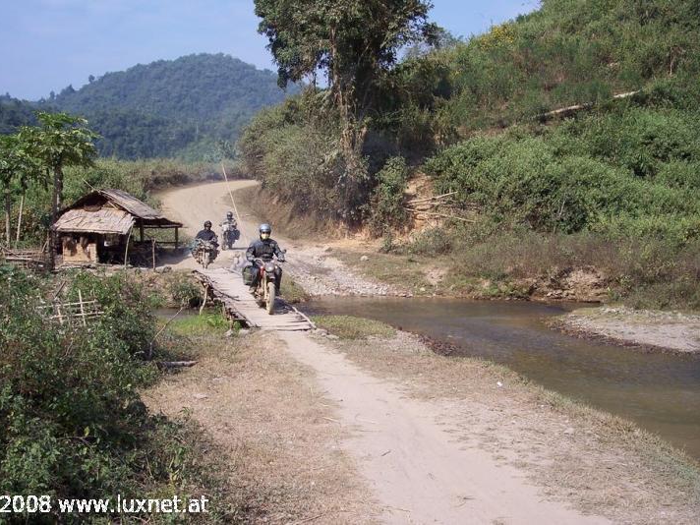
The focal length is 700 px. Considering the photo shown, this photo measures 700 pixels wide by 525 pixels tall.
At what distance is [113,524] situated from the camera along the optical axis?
184 inches

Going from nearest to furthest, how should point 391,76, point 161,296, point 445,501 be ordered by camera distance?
point 445,501 → point 161,296 → point 391,76

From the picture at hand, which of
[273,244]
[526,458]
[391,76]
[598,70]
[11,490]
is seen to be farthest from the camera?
[598,70]

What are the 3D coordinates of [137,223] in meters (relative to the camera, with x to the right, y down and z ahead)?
(-6.64, -1.21, 21.86)

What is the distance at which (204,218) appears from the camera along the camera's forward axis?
108 ft

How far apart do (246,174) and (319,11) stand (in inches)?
956

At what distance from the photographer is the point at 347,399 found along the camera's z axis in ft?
28.7

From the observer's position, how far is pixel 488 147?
27.7 m

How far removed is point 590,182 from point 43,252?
1840 centimetres

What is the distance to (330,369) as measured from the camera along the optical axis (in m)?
10.2

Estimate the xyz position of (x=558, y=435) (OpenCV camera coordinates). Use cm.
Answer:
(227, 187, 767)

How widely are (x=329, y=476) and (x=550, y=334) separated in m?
11.0

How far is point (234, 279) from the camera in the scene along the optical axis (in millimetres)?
16354

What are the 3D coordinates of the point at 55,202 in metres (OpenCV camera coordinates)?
(-8.80, -1.81, 20.91)

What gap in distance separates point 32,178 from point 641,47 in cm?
2846

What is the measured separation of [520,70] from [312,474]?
3285 centimetres

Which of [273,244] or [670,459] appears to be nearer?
[670,459]

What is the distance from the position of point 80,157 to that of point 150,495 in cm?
1712

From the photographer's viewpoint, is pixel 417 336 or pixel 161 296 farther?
pixel 161 296

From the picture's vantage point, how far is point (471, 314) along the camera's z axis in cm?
1886

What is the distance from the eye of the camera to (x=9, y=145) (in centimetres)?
1954

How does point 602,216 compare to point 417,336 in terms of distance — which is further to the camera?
point 602,216

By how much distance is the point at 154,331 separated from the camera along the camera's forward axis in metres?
10.6
